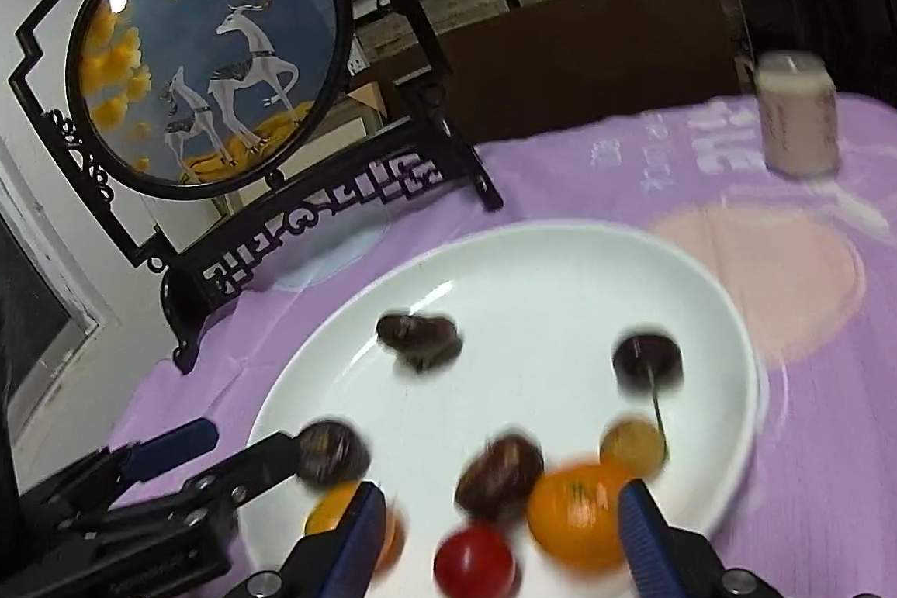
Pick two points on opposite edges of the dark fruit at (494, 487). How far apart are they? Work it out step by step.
Actual size: about 3.5 cm
Edge pixels: (477, 518), (523, 436)
Apparent size = sqrt((523 - 477)^2 + (518 - 436)^2) = 94 px
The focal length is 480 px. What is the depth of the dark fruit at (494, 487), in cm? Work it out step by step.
Distance from the camera = focal length * actual size / apparent size = 480 * 3.5 / 94 = 17.9 cm
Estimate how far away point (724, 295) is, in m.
0.20
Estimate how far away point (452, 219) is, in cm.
43.2
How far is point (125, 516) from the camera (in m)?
0.10
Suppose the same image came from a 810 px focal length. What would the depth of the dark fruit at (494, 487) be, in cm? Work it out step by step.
Distance from the camera = focal length * actual size / apparent size = 810 * 3.5 / 94 = 30.2 cm
